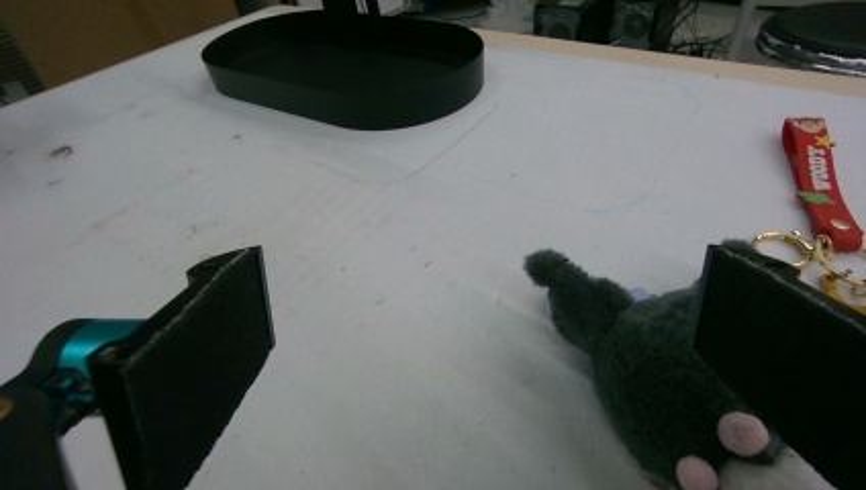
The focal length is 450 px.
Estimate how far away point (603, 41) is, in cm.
156.2
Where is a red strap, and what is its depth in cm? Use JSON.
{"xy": [818, 178], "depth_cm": 23.2}
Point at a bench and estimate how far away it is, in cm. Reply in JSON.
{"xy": [389, 254], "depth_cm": 23.5}
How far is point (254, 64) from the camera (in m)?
0.470
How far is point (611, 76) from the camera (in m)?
0.363
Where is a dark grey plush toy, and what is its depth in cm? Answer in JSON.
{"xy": [654, 376], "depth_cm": 12.5}
